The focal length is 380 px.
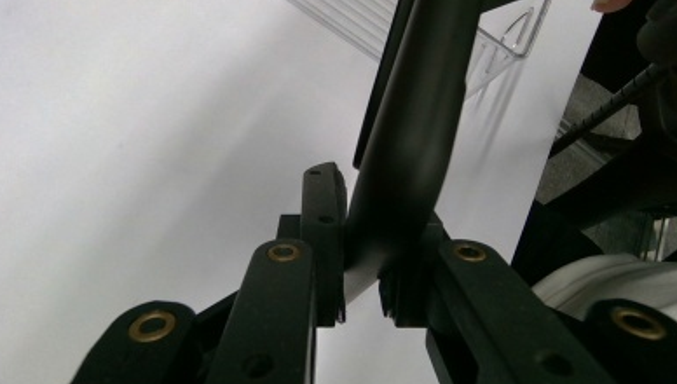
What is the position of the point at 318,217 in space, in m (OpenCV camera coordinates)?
(-0.005, 0.006, 0.090)

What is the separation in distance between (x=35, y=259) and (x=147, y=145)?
0.272ft

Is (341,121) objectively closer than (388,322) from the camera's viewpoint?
No

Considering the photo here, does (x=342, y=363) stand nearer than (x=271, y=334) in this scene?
No

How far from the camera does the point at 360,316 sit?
23.5 cm

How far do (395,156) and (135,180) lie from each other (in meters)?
0.196

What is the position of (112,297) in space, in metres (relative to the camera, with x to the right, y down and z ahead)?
(-0.120, 0.056, 0.196)

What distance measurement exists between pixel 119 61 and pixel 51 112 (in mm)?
50

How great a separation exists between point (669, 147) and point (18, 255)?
18.90 inches

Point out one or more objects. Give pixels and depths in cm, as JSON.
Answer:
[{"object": "case", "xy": [409, 130], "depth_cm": 6.7}]

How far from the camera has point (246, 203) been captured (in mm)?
233

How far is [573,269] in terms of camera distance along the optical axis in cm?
36.6

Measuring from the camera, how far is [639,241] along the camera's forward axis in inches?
50.31

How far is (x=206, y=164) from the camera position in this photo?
0.232 meters

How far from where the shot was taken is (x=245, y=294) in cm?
6.5

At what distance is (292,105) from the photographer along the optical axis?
0.862ft

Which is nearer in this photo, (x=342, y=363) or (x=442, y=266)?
(x=442, y=266)

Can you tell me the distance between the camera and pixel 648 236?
127.3 centimetres
